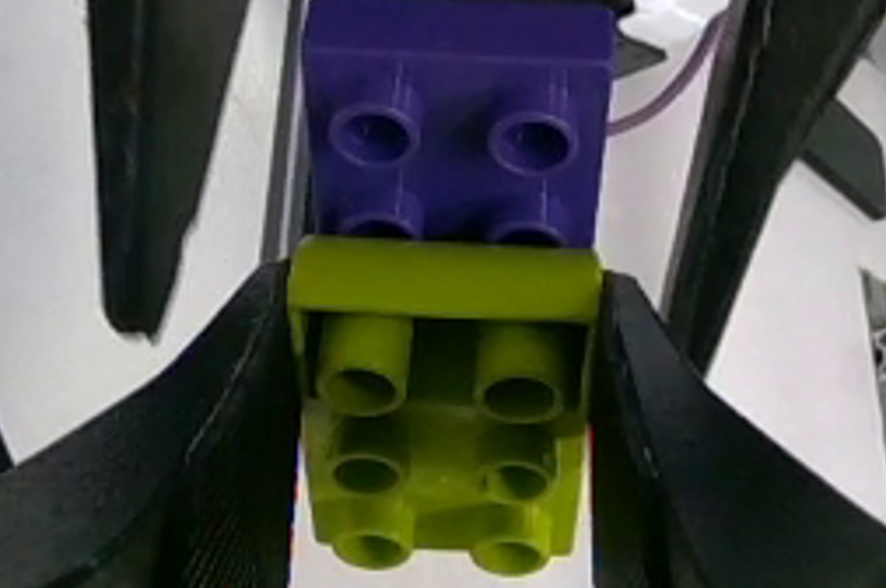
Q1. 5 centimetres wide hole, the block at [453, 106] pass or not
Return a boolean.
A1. True

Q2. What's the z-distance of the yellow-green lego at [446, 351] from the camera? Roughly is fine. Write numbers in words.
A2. Twelve centimetres.

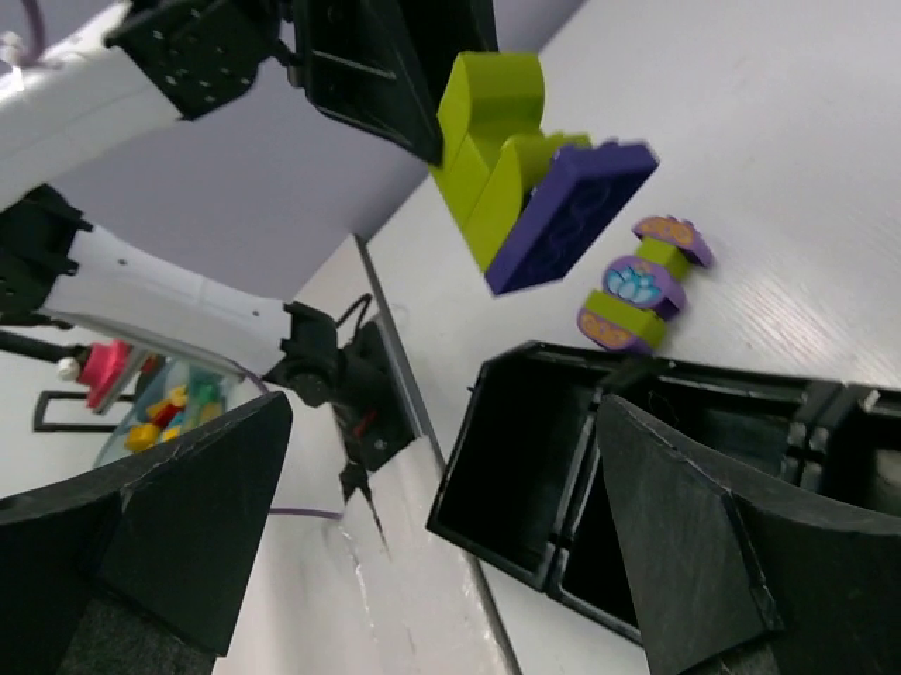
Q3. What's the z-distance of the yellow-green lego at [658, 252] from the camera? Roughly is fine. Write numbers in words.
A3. Forty-four centimetres.

